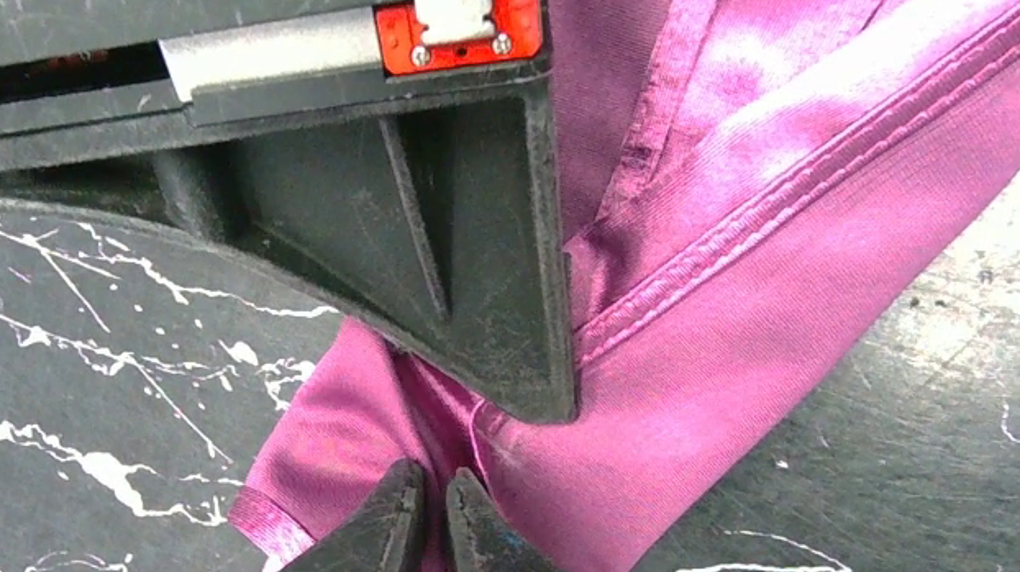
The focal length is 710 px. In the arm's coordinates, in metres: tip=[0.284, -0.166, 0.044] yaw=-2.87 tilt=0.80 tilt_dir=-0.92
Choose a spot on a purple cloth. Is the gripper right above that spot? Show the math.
Purple cloth: pixel (801, 127)
Spot straight below the gripper: (432, 475)
Error right in the image ≈ 0.067 m
Error up in the image ≈ 0.069 m
Image right, in the arm's axes = (cos(yaw), sin(yaw)) = (cos(-2.87), sin(-2.87)) = (-0.963, -0.268)
Image up, in the arm's axes = (-sin(yaw), cos(yaw)) = (0.268, -0.963)
Move = error right × image right + error up × image up = 0.067 × (-0.963, -0.268) + 0.069 × (0.268, -0.963) = (-0.046, -0.084) m
Goal = tip + move = (0.284, -0.166) + (-0.046, -0.084) = (0.238, -0.250) m
Length of the move = √((-0.046)² + (-0.084)²) = 0.096 m
Lined up (within 0.02 m)? 0.096 ≥ 0.02, so no
